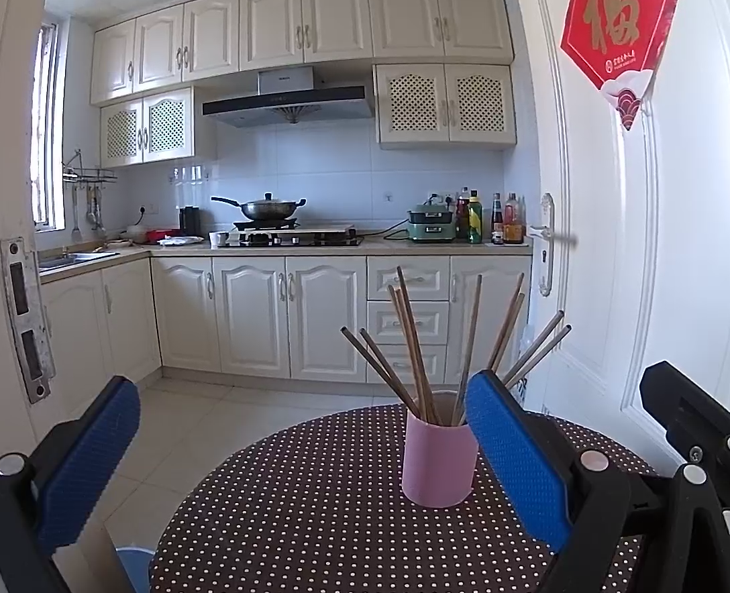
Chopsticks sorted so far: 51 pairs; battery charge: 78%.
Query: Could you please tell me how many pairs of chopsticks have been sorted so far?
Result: 51 pairs
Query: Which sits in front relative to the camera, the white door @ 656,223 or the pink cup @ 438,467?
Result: the pink cup
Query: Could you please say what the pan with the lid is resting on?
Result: The stove
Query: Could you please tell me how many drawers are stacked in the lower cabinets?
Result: There are three drawers.
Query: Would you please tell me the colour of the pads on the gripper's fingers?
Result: Blue
